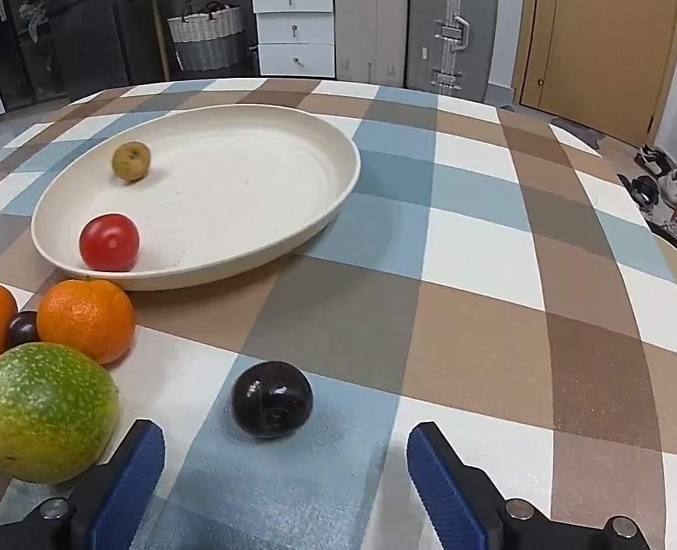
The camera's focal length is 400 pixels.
**If I'm looking through this camera, how far away is pixel column 256, row 271?**
Looks like 18.0 cm.

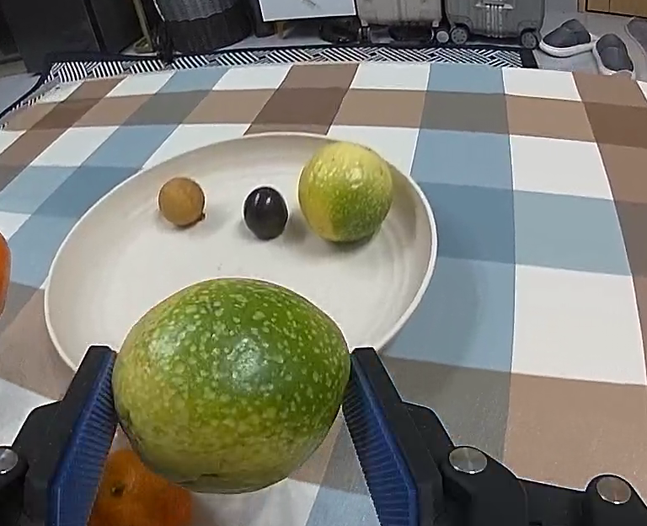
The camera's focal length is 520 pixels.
**If I'm looking through this camera, how far away is pixel column 485, row 137?**
Looks like 32.6 cm.

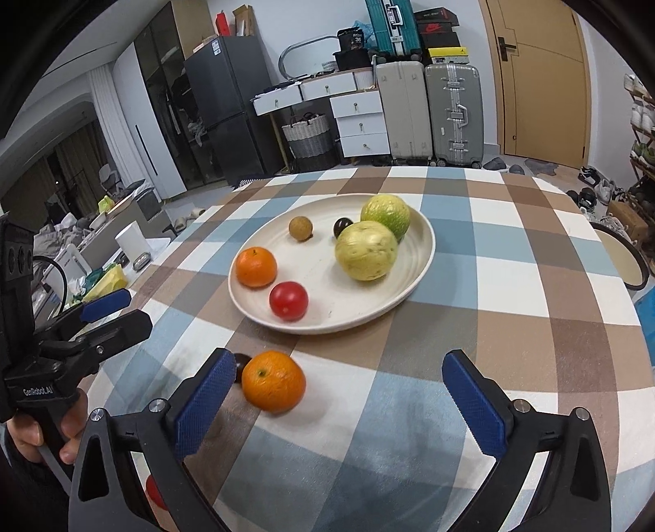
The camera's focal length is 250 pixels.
**If I'm looking through this camera, how far away is pixel column 455, row 291?**
Looks like 18.2 cm.

